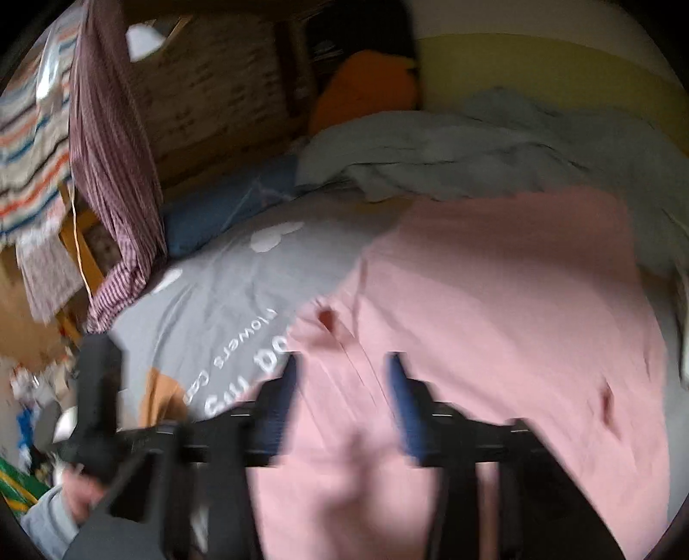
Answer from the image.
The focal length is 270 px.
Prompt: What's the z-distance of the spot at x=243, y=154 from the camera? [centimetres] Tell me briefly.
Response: From where the picture was taken, the spot at x=243, y=154 is about 88.0 centimetres away.

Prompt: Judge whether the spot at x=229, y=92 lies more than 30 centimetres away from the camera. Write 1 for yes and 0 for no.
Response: 1

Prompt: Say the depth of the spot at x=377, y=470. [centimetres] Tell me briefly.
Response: The z-distance from the camera to the spot at x=377, y=470 is 15.7 centimetres.

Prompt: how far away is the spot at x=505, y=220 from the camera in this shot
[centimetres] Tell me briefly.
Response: Along the camera's viewing axis, the spot at x=505, y=220 is 40.9 centimetres out.

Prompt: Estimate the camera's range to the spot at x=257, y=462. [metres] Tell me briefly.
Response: The camera is separated from the spot at x=257, y=462 by 0.061 metres.

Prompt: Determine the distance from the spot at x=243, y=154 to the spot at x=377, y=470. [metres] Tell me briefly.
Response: The real-world distance between the spot at x=243, y=154 and the spot at x=377, y=470 is approximately 1.062 metres.

